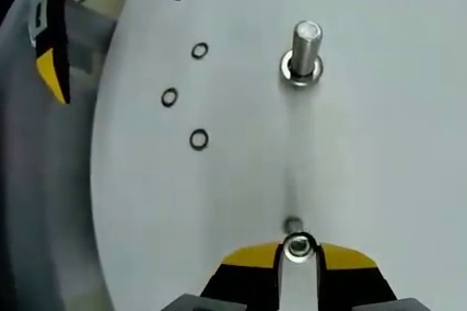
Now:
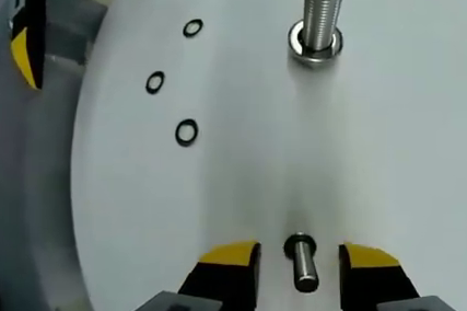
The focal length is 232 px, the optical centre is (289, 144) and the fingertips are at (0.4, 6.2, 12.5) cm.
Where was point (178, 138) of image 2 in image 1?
[192, 144]
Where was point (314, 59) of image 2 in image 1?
[300, 83]
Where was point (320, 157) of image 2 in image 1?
[307, 163]
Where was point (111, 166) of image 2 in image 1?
[129, 169]
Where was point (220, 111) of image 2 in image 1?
[225, 124]
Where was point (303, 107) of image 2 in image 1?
[293, 122]
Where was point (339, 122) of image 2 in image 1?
[321, 133]
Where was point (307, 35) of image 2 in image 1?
[295, 64]
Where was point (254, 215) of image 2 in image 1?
[254, 218]
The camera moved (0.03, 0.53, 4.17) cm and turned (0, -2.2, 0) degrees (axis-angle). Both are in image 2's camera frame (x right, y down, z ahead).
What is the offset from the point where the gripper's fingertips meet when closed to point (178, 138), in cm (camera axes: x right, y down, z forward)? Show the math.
In image 1: (192, 144)
Lens distortion: too large to triangulate
Depth ≈ 14.9 cm
Right of the camera ≈ -7.7 cm
Down from the camera ≈ -0.4 cm
From the fingertips = (right, down, depth) - fingertips = (-7.7, -0.4, 14.9) - (0.4, 6.2, 12.5) = (-8.1, -6.6, 2.4) cm
Between the fingers? no
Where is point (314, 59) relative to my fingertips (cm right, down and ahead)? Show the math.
In image 1: (300, 83)
Lens distortion: too large to triangulate
Depth ≈ 14.0 cm
Right of the camera ≈ 1.6 cm
Down from the camera ≈ -5.4 cm
From the fingertips = (right, down, depth) - fingertips = (1.6, -5.4, 14.0) - (0.4, 6.2, 12.5) = (1.2, -11.6, 1.5) cm
Between the fingers? no
